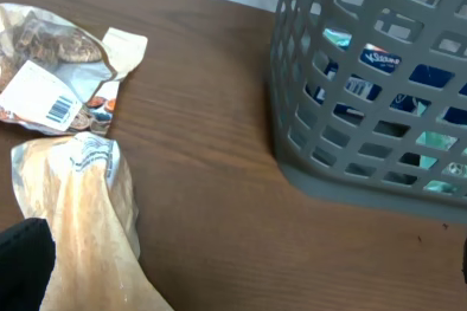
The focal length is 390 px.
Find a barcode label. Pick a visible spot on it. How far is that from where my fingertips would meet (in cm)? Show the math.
Where the fingertips would meet: at (231, 242), depth ≈ 9.5 cm
Barcode label: at (36, 97), depth ≈ 27.2 cm
Ahead = object depth − fingertip depth = 27.2 − 9.5 = 17.7 cm
Right of the fingertips ≈ -14.0 cm
Down from the fingertips ≈ -4.0 cm
Distance = √(ahead² + right² + down²) = √(17.7² + (-14.0)² + (-4.0)²) = 22.9 cm
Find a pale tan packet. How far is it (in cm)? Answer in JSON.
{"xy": [70, 170], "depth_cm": 21.8}
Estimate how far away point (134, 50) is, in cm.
42.2
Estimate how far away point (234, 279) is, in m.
0.249
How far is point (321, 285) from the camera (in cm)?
26.2
